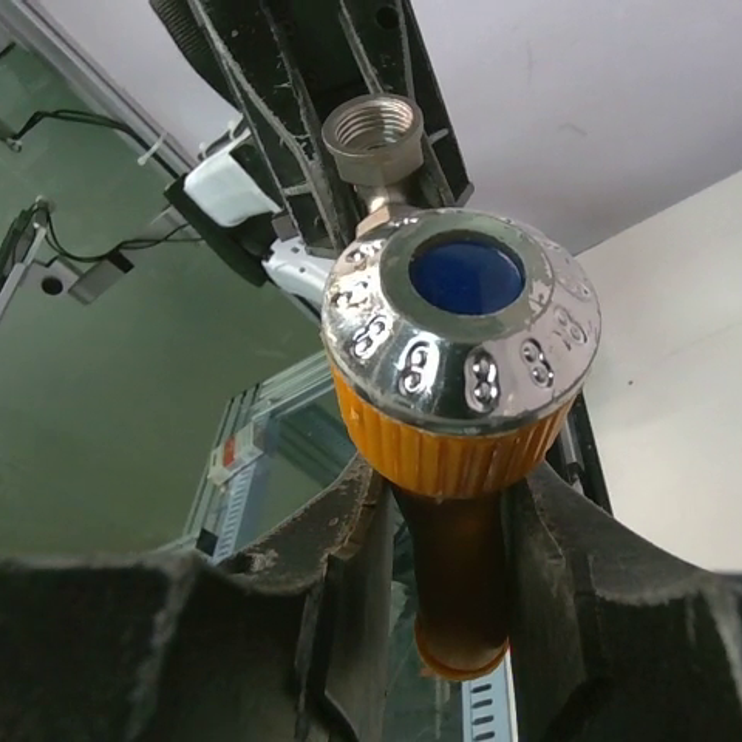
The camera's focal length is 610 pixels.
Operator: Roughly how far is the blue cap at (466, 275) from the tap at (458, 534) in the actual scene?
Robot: About 0.046 metres.
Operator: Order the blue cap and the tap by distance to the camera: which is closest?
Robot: The blue cap.
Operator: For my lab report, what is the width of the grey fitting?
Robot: About 0.026 metres.
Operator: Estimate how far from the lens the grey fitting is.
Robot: About 0.157 metres.
